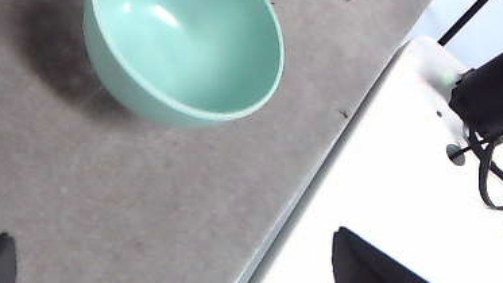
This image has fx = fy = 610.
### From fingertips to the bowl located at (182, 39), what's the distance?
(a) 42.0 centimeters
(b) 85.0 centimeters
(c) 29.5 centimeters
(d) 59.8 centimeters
c

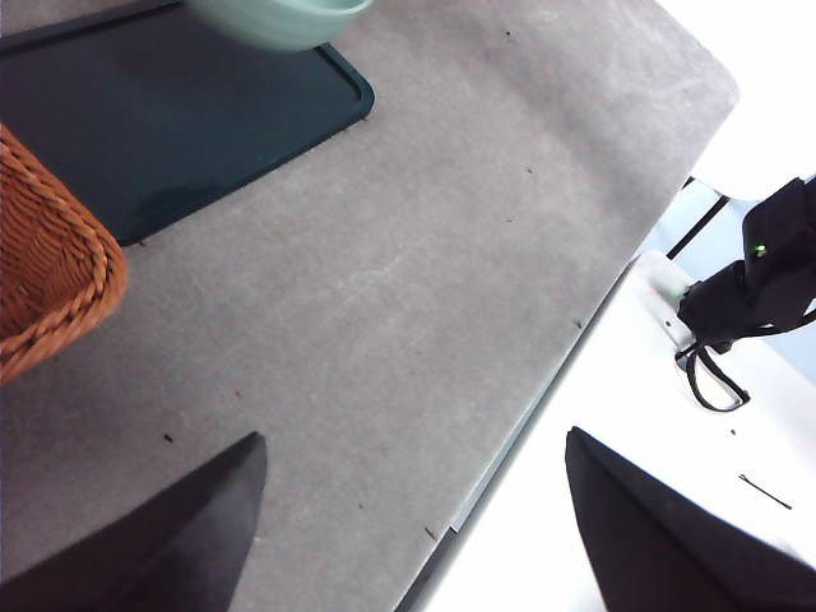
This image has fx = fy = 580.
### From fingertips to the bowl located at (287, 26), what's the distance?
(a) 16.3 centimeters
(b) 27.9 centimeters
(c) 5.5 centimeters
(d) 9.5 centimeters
b

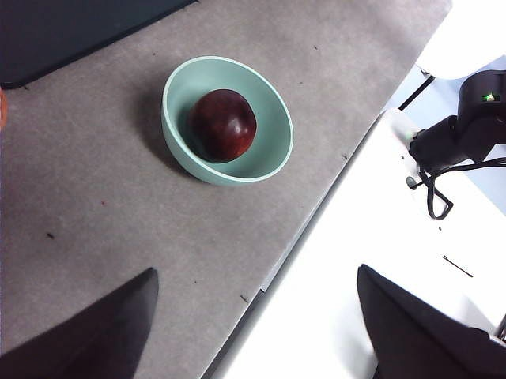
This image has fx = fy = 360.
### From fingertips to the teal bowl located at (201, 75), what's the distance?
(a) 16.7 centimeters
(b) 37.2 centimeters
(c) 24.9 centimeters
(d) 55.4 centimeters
c

